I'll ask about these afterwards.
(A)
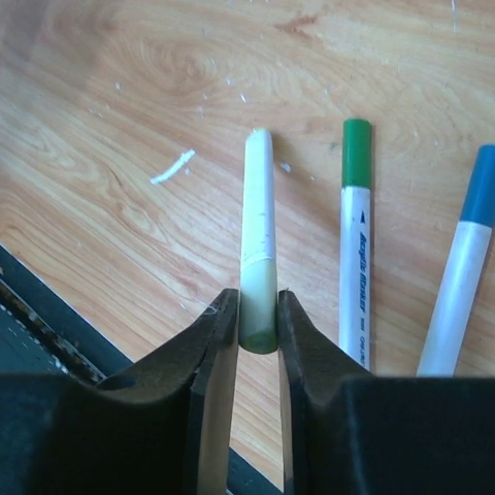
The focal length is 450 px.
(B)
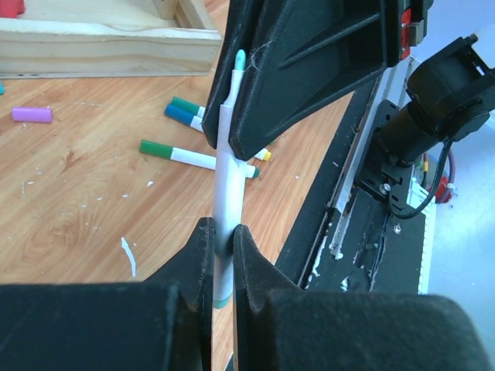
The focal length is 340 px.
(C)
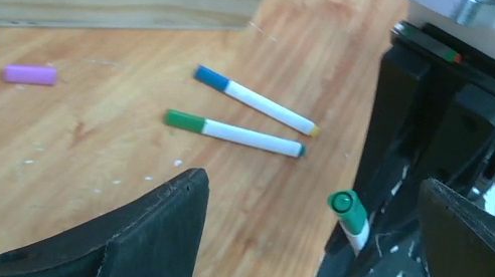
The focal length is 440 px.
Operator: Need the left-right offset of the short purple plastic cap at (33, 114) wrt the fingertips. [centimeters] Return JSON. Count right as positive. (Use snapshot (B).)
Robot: {"right_cm": -17.2}
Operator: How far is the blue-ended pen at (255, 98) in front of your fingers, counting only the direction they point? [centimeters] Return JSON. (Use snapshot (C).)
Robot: {"value_cm": 19.0}
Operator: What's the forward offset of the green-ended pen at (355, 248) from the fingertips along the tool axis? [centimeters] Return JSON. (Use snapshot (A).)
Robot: {"value_cm": 4.0}
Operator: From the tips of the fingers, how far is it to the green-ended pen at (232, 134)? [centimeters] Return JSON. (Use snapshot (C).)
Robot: {"value_cm": 22.1}
